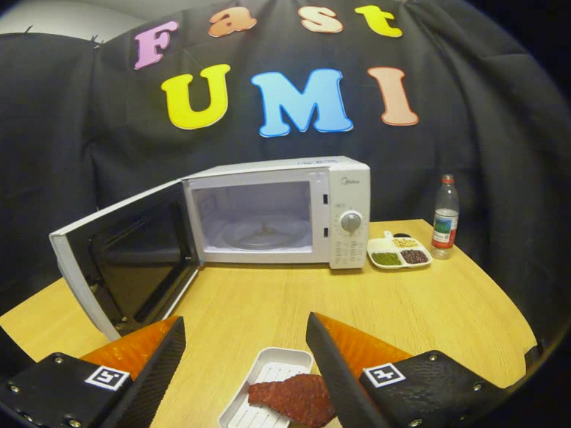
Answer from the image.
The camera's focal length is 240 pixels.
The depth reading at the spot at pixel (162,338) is ten centimetres.
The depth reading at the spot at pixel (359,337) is eleven centimetres.
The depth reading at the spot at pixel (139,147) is eighty-nine centimetres.
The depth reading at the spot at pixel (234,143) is eighty-nine centimetres.
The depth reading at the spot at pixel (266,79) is eighty centimetres.
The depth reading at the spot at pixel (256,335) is thirty-three centimetres.
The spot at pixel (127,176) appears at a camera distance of ninety-one centimetres.
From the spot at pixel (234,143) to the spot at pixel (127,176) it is fifty-three centimetres.
